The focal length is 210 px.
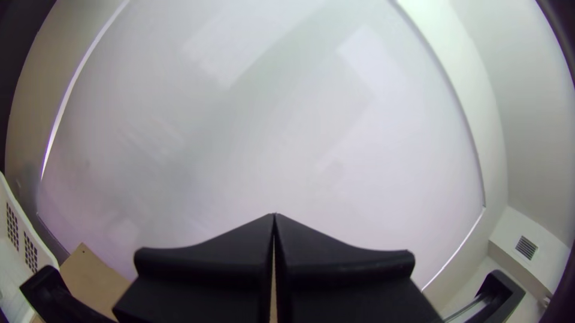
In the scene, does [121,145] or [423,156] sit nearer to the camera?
[121,145]

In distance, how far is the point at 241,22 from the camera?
1.425ft

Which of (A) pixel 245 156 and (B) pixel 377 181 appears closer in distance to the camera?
(A) pixel 245 156

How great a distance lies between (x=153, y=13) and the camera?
15.26 inches

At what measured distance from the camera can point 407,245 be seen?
0.69 m

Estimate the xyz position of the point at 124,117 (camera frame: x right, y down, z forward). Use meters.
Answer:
(-0.406, -0.131, 0.447)

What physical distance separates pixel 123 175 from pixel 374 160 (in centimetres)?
73.7

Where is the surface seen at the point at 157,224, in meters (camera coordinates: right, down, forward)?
(-0.341, 0.175, 0.526)

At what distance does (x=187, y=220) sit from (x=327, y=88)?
0.53 m

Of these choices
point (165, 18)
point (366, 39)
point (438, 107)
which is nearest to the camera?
point (165, 18)

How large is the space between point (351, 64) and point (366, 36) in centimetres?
11.6

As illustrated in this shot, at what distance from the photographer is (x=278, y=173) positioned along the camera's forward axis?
1.769ft

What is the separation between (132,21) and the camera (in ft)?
1.25

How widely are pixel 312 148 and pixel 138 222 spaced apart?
0.56 metres

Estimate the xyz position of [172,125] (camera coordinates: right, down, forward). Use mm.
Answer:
(-254, -100, 474)

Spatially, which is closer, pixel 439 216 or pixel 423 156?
pixel 423 156

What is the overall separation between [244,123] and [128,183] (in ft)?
1.24

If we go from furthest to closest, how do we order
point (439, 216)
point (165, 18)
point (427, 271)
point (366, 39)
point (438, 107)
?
point (427, 271) → point (439, 216) → point (438, 107) → point (366, 39) → point (165, 18)

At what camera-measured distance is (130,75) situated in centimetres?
42.3

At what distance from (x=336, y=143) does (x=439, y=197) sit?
0.57m

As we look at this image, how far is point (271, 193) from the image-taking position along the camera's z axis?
0.55 meters

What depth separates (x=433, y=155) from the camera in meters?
0.60

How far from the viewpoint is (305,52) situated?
0.47 m
